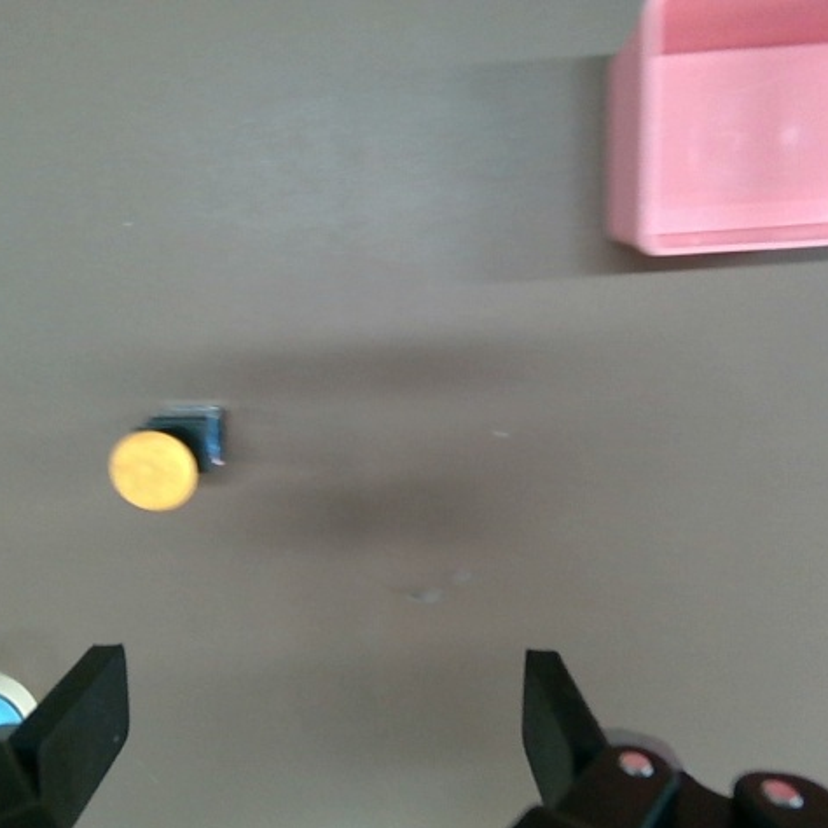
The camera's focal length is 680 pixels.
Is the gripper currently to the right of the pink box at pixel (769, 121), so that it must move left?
Nope
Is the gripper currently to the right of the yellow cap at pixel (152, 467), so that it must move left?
Yep
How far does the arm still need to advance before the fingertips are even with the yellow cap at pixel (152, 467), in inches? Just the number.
6.1
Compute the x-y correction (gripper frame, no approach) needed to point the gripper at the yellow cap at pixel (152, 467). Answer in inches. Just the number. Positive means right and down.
[-3.6, -0.8]
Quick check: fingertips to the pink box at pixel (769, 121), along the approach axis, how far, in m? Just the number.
0.211
